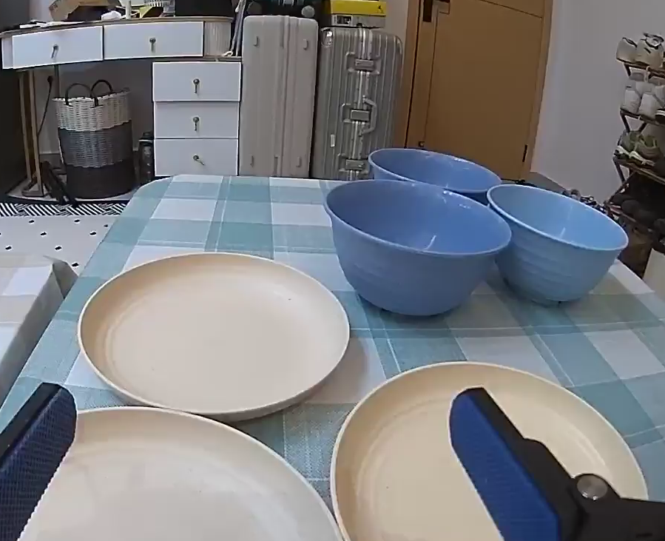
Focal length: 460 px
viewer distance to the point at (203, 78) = 204.2 cm
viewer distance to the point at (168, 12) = 193.7 cm
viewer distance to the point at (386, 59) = 216.8 cm
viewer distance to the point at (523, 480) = 8.0 cm
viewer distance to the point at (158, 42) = 189.5 cm
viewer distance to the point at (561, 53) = 286.4 cm
